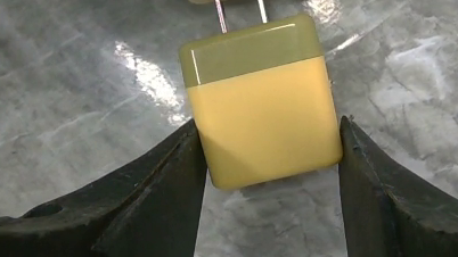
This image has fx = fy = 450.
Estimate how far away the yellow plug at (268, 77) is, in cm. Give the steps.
Physical size ≈ 4.0 cm
Edges: (189, 97), (325, 63)
Size in pixels = √((325 - 189)² + (97 - 63)²) = 140 px
Distance from the camera = focal length · physical size / size in pixels = 450 · 4.0 / 140 = 12.9 cm
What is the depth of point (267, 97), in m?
0.13
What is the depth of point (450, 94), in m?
0.17
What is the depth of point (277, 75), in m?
0.13
